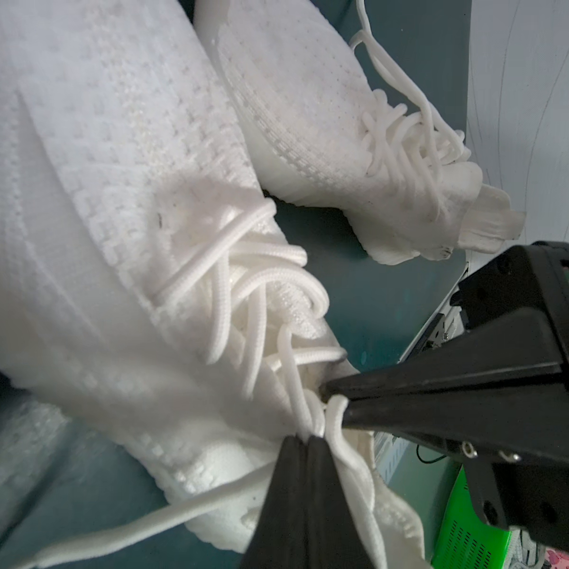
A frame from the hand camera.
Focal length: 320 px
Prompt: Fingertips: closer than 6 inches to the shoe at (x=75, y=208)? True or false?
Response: true

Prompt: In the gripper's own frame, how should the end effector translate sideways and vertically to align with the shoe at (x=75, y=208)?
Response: left: 2.1 inches / up: 2.7 inches

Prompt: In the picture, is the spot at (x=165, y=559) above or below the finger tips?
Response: below

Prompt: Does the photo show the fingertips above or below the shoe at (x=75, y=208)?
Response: below

